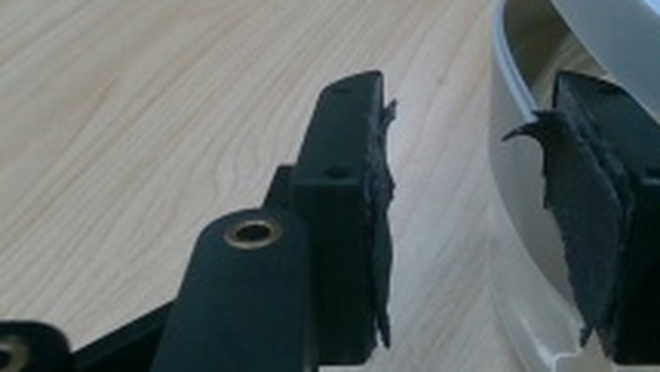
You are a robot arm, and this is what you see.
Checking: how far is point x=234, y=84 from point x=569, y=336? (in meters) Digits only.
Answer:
0.166
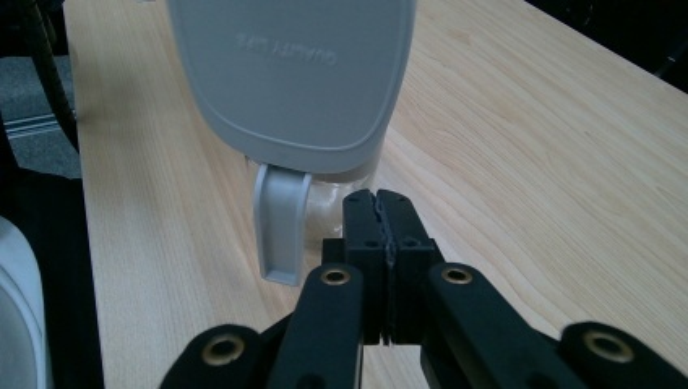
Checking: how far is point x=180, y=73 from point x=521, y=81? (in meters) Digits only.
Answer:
0.359
